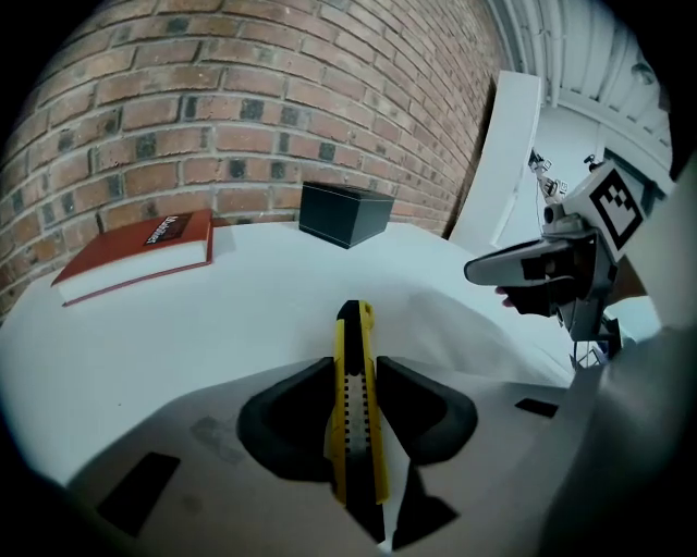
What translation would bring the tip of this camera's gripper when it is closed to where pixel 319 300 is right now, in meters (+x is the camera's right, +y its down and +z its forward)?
(-0.041, -0.030, 0.056)

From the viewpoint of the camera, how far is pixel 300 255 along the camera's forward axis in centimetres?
23.6

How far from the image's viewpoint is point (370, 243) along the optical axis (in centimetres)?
33.5

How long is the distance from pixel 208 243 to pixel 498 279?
0.324 m

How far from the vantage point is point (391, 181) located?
0.495 meters

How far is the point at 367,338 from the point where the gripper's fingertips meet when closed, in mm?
11

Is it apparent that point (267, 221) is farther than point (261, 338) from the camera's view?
Yes

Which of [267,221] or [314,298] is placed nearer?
[314,298]

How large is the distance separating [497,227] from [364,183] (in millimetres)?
837

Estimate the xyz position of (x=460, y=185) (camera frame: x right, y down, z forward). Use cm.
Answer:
(66.1, -56.7, 81.5)

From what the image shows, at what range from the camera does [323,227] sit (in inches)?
11.27

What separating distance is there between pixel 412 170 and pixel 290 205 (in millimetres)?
464

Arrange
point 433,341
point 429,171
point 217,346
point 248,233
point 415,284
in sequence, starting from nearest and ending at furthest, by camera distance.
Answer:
1. point 217,346
2. point 433,341
3. point 415,284
4. point 248,233
5. point 429,171

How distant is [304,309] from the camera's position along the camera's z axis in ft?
0.499

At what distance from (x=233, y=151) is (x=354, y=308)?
0.346 metres

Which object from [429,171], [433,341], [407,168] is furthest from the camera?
[429,171]

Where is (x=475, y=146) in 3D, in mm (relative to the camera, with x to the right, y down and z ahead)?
(753, -805, 691)

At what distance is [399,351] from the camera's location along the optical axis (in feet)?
0.441

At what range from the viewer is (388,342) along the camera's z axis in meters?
0.144

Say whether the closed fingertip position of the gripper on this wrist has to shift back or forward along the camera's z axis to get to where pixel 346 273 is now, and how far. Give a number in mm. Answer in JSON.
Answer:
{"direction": "forward", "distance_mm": 110}

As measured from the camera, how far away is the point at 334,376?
0.317 feet

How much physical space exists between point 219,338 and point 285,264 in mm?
122

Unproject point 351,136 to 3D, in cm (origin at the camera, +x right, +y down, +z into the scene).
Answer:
(0.0, -35.2, 33.2)

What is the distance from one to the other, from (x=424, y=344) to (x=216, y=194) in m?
0.407

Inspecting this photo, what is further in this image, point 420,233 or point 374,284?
point 420,233

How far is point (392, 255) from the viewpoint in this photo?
1.003 feet

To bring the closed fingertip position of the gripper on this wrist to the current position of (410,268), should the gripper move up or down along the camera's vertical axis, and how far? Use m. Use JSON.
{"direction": "up", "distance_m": 0.071}
